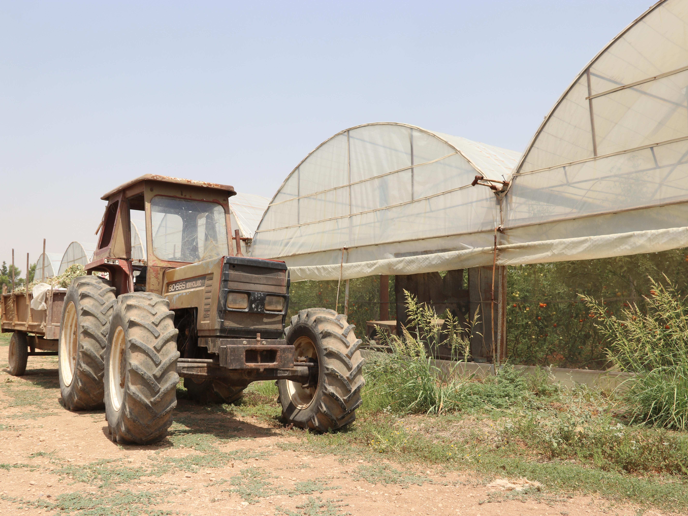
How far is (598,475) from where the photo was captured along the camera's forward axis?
14.8ft

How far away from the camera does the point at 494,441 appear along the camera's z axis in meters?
5.70

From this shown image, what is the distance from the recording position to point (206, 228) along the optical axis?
746 cm

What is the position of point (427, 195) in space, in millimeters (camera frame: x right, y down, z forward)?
(1610, -1207, 10946)

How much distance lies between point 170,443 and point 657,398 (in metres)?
4.89

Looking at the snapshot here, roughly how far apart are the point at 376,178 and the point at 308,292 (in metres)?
3.76

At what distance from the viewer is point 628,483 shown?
14.1 ft

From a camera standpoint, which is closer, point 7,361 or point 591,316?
point 591,316

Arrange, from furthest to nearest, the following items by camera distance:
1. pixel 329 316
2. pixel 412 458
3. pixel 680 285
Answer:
pixel 680 285 → pixel 329 316 → pixel 412 458

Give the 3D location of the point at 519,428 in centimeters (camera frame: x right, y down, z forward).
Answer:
(178, 173, 578)

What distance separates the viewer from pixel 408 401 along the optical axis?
721cm

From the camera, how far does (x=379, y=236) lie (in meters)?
11.8

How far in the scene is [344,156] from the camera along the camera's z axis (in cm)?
1297

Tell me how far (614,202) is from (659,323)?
1810mm

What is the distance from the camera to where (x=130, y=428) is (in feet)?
16.8

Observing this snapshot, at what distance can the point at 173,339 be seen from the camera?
17.6 feet

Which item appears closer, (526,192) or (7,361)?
(526,192)

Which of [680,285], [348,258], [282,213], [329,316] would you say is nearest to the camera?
[329,316]

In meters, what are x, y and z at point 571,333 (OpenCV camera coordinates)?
(3.68, 1.22, 9.26)

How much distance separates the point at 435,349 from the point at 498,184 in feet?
11.8

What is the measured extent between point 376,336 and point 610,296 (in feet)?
14.5

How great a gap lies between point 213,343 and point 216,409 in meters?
2.07

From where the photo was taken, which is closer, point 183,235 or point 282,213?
point 183,235
